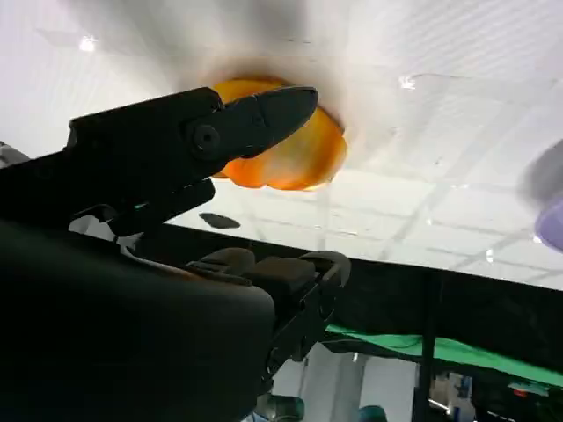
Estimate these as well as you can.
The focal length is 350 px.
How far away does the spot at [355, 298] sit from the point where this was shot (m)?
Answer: Looks like 0.735 metres.
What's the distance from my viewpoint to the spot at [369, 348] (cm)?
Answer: About 96.3 centimetres.
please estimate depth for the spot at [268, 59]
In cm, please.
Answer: The camera is 16.6 centimetres from the spot at [268, 59].
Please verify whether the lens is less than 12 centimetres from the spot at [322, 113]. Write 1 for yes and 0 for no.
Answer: 0
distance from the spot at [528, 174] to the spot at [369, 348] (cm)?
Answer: That's roughly 86.3 centimetres.
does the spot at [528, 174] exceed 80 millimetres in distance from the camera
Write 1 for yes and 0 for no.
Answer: 1
